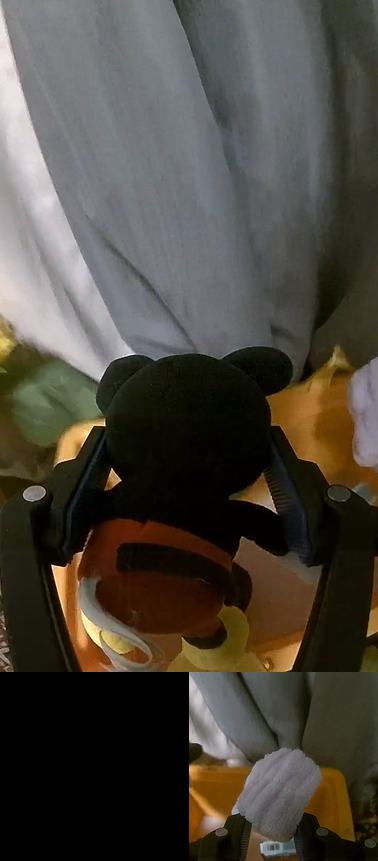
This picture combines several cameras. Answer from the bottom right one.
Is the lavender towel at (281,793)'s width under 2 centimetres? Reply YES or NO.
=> NO
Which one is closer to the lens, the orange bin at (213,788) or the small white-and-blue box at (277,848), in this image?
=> Closer: the small white-and-blue box
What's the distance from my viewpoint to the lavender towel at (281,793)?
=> The lavender towel at (281,793) sits about 9.2 centimetres away.
